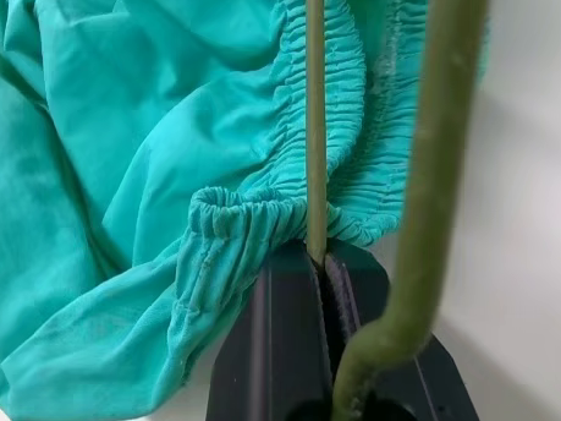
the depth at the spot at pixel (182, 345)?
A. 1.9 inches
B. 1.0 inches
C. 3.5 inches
C.
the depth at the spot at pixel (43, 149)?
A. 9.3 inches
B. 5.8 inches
B.
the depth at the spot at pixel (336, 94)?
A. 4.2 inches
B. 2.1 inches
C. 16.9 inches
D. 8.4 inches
A.
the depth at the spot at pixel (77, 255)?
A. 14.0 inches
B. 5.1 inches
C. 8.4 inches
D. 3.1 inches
B.
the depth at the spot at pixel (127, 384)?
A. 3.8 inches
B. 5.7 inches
A.
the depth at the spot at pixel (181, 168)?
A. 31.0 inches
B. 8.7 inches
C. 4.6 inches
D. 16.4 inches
C.
